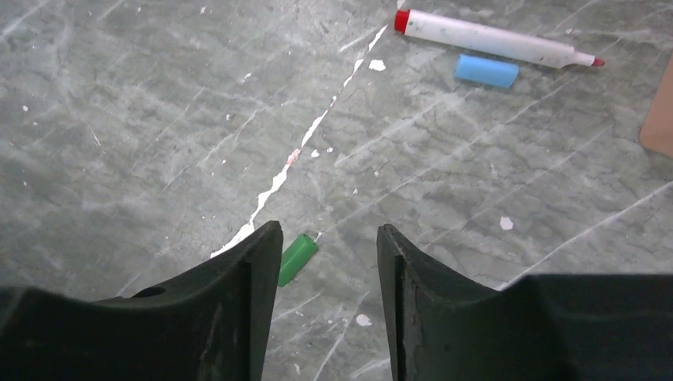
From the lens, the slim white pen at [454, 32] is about 18.1 centimetres away.
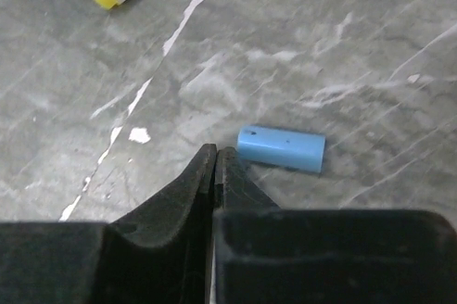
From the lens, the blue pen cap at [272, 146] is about 14.1 centimetres away.
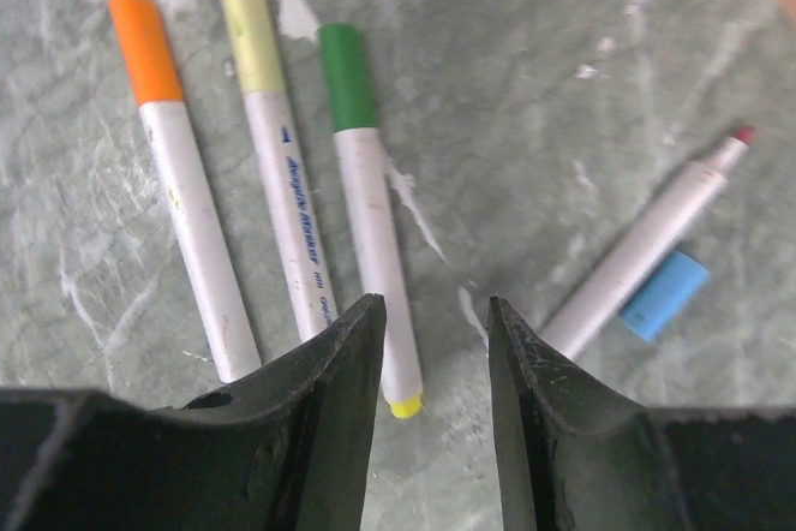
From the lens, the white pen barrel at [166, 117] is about 15.0 centimetres away.
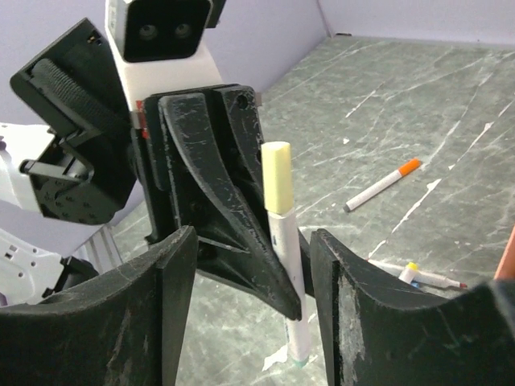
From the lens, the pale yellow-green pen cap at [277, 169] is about 15.0 centimetres away.
